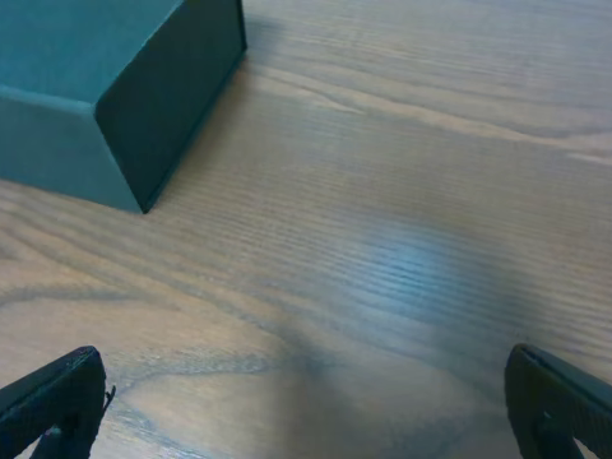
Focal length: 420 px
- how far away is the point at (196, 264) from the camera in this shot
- Maybe 229 millimetres.
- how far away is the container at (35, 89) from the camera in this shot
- Maybe 188 millimetres.
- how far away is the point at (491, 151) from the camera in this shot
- Maybe 279 millimetres.
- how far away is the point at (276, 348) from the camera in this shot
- Maybe 203 millimetres.
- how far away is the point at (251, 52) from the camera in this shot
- Maybe 343 millimetres.
